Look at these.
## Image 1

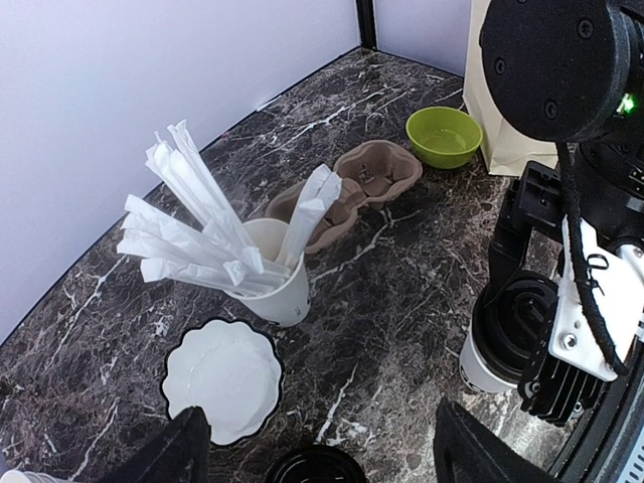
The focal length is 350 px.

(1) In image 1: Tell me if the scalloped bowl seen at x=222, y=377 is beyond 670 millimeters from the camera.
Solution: No
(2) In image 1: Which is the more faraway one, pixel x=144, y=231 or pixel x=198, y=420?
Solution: Pixel x=144, y=231
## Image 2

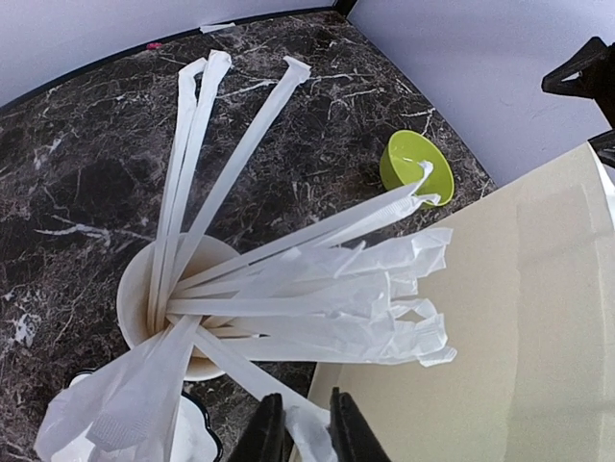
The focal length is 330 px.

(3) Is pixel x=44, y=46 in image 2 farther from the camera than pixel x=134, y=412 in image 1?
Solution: No
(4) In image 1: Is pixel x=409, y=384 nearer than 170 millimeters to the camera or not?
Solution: No
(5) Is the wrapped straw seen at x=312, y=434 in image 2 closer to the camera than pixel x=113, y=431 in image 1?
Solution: Yes
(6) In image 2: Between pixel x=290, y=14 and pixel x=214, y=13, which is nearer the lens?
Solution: Pixel x=214, y=13
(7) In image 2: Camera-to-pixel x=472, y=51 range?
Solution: Approx. 518 millimeters
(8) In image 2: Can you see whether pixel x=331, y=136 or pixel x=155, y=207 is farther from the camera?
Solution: Pixel x=331, y=136
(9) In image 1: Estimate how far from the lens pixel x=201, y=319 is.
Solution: Approx. 415 millimeters
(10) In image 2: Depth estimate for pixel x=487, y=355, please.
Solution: Approx. 133 millimeters
